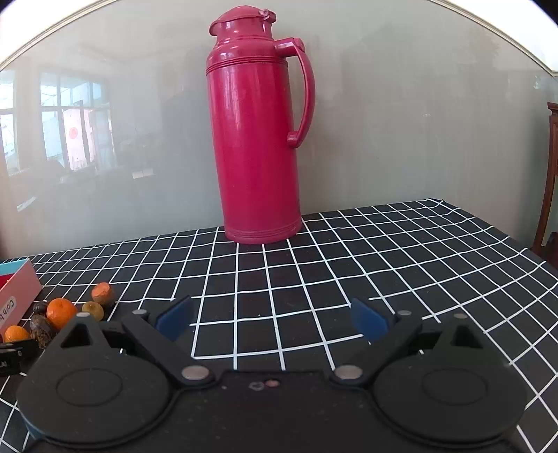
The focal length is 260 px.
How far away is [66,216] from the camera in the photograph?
45.3 cm

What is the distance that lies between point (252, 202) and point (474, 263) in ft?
1.099

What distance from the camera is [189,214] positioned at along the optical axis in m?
0.492

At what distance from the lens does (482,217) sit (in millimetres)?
581

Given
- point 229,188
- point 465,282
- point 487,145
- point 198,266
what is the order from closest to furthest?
1. point 465,282
2. point 198,266
3. point 229,188
4. point 487,145

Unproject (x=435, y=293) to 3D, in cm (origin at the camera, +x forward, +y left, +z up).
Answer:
(24.3, -17.9, -6.3)

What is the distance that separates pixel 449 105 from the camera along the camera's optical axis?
18.04 inches

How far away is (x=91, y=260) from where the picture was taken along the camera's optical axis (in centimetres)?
39.0

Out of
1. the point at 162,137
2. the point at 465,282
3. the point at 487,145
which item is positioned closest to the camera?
the point at 465,282

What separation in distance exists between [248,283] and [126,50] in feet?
1.631

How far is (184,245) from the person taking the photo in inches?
16.43

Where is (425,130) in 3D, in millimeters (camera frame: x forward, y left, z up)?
(478, -343, 239)

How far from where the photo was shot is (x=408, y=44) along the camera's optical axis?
0.398 m

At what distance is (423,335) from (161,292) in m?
0.296

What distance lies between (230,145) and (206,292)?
0.209m

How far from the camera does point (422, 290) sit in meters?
0.251

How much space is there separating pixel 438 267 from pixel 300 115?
13.54 inches

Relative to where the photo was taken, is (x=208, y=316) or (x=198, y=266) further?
(x=198, y=266)

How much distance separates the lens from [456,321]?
0.074 metres

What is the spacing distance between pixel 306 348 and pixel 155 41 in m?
0.554

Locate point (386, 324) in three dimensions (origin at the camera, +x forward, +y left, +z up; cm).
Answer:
(9.0, -4.4, -3.4)

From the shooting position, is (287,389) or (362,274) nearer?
(287,389)

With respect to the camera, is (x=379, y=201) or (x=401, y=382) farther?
(x=379, y=201)
